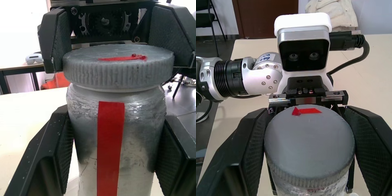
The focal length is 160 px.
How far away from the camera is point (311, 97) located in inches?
5.39

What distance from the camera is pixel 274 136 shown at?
0.268 feet

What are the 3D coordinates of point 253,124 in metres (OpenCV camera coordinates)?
(-0.019, 0.012, 0.075)

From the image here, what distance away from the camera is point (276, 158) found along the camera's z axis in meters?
0.073

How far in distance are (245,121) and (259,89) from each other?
16.1cm

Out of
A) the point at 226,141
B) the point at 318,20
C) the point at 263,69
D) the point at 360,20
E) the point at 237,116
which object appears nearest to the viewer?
the point at 226,141

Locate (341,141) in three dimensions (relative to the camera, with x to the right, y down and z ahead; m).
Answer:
(0.023, 0.021, 0.078)

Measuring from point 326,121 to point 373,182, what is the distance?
0.114 ft

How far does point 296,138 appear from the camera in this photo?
0.261ft

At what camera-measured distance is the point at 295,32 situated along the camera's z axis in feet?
0.384

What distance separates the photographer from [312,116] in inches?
3.55

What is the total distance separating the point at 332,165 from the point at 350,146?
0.014 m

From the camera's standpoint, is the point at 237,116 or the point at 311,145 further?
the point at 237,116

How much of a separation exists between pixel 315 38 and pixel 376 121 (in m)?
0.072

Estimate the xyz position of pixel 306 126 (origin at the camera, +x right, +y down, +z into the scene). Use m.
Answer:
(0.007, 0.015, 0.085)

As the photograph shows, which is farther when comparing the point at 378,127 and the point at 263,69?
the point at 263,69

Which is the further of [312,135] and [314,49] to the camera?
[314,49]

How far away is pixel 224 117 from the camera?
348 millimetres

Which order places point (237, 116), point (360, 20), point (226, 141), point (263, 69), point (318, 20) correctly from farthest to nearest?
point (360, 20) → point (237, 116) → point (263, 69) → point (318, 20) → point (226, 141)

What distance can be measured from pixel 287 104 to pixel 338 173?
0.261 ft

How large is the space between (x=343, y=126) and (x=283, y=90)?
4.00 inches

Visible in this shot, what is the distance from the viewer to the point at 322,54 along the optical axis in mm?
132

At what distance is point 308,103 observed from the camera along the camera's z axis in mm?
137
